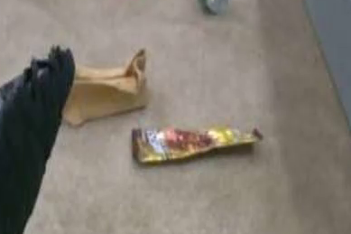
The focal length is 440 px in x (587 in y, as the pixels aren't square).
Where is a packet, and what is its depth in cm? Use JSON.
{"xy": [193, 143], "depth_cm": 74.6}
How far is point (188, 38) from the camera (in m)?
1.03
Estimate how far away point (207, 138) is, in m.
0.76
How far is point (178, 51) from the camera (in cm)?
98.6
